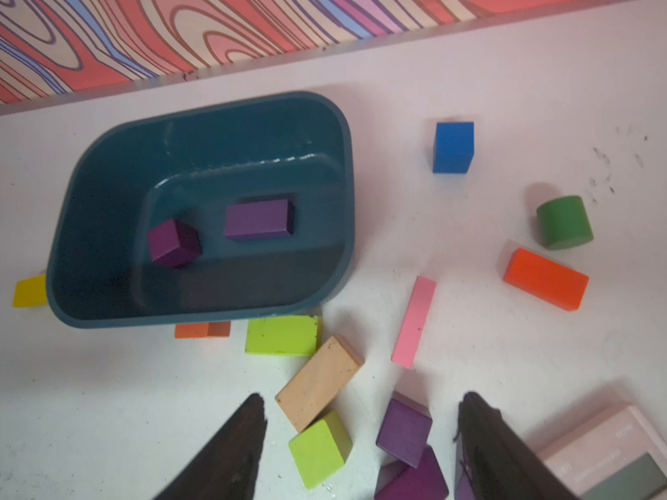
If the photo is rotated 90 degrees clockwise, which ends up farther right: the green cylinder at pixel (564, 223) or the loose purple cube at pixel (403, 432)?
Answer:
the green cylinder
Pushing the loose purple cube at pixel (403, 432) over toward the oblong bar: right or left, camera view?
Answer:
left
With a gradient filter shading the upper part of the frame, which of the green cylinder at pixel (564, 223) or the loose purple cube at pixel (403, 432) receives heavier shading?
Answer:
the green cylinder
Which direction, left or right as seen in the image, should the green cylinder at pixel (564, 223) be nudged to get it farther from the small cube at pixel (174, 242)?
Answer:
right
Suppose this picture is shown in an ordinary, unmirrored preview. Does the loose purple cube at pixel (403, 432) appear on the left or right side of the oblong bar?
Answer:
right
